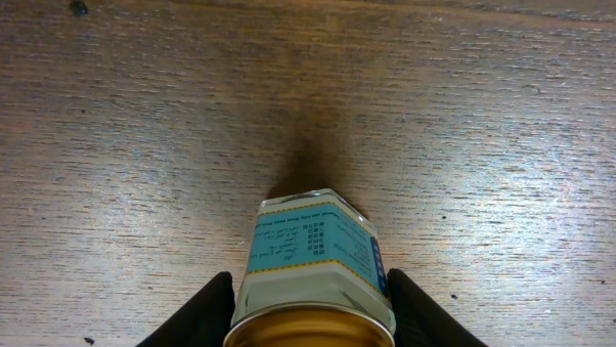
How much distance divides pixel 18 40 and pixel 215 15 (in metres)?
0.051

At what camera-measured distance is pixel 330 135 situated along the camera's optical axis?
0.316 ft

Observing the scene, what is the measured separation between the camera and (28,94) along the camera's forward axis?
0.092 meters

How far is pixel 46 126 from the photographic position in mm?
97

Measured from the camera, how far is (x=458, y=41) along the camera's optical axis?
0.267 ft

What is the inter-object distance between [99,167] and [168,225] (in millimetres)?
29

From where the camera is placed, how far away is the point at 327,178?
104mm

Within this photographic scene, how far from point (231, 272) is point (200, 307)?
0.192 ft

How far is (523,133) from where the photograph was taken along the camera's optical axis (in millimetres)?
94

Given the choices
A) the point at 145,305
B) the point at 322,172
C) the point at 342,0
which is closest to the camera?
the point at 342,0

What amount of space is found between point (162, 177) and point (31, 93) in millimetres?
41

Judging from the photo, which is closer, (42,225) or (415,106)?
(415,106)

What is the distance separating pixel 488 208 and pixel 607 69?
5.0 centimetres

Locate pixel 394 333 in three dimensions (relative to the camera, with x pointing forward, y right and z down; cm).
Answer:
(7.9, 2.1, 3.8)

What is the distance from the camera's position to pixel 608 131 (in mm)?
93

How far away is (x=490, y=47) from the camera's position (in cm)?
8.2

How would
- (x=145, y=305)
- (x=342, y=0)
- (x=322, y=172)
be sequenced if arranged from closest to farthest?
(x=342, y=0)
(x=322, y=172)
(x=145, y=305)

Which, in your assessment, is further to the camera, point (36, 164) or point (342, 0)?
point (36, 164)

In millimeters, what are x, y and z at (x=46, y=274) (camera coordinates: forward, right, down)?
(133, -104, 40)

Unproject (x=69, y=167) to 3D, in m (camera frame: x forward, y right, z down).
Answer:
(0.105, -0.075, -0.002)

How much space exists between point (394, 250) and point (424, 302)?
0.161ft

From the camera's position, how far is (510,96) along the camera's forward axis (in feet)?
0.290
